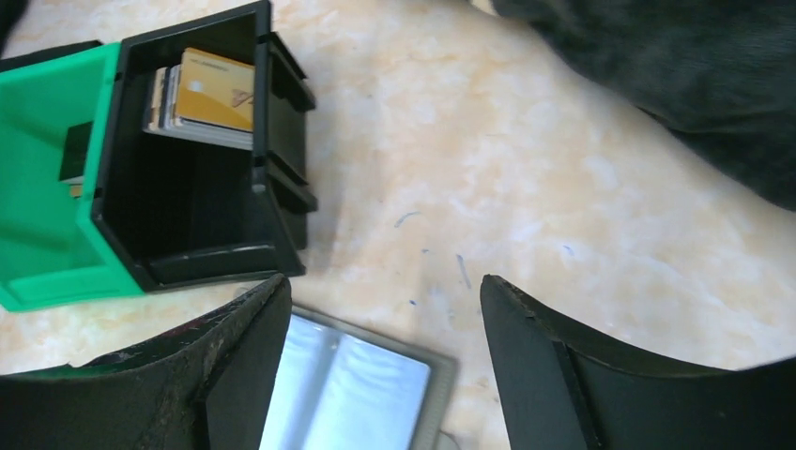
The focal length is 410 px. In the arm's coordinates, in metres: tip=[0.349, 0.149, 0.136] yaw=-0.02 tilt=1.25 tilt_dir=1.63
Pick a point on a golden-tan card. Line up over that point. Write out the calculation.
Golden-tan card: pixel (214, 102)
Where the gripper would land: (436, 326)
Error right in the picture ≈ -0.143 m
Error up in the picture ≈ 0.152 m
Picture right, in the arm's axes = (cos(yaw), sin(yaw)) = (cos(-0.02), sin(-0.02)) = (1.000, -0.020)
Picture up, in the arm's axes = (-sin(yaw), cos(yaw)) = (0.020, 1.000)
Move = error right · picture right + error up · picture up = -0.143 · (1.000, -0.020) + 0.152 · (0.020, 1.000) = (-0.140, 0.155) m
New position = tip + move = (0.349, 0.149) + (-0.140, 0.155) = (0.209, 0.304) m
Distance to move = √((-0.140)² + 0.155²) = 0.209 m
Lined up to begin with (within 0.02 m)? 0.209 ≥ 0.02, so no
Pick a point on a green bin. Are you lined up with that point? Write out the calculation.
Green bin: pixel (39, 229)
Where the gripper would land: (436, 326)
Error right in the picture ≈ -0.311 m
Error up in the picture ≈ 0.082 m
Picture right, in the arm's axes = (cos(yaw), sin(yaw)) = (cos(-0.02), sin(-0.02)) = (1.000, -0.020)
Picture up, in the arm's axes = (-sin(yaw), cos(yaw)) = (0.020, 1.000)
Move = error right · picture right + error up · picture up = -0.311 · (1.000, -0.020) + 0.082 · (0.020, 1.000) = (-0.309, 0.088) m
New position = tip + move = (0.349, 0.149) + (-0.309, 0.088) = (0.040, 0.237) m
Distance to move = √((-0.309)² + 0.088²) = 0.321 m
Lined up (within 0.02 m)? 0.321 ≥ 0.02, so no
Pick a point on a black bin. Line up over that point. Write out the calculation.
Black bin: pixel (203, 205)
Where the gripper would land: (436, 326)
Error right in the picture ≈ -0.184 m
Error up in the picture ≈ 0.100 m
Picture right, in the arm's axes = (cos(yaw), sin(yaw)) = (cos(-0.02), sin(-0.02)) = (1.000, -0.020)
Picture up, in the arm's axes = (-sin(yaw), cos(yaw)) = (0.020, 1.000)
Move = error right · picture right + error up · picture up = -0.184 · (1.000, -0.020) + 0.100 · (0.020, 1.000) = (-0.182, 0.104) m
New position = tip + move = (0.349, 0.149) + (-0.182, 0.104) = (0.167, 0.253) m
Distance to move = √((-0.182)² + 0.104²) = 0.210 m
Lined up to begin with (within 0.02 m)? 0.210 ≥ 0.02, so no
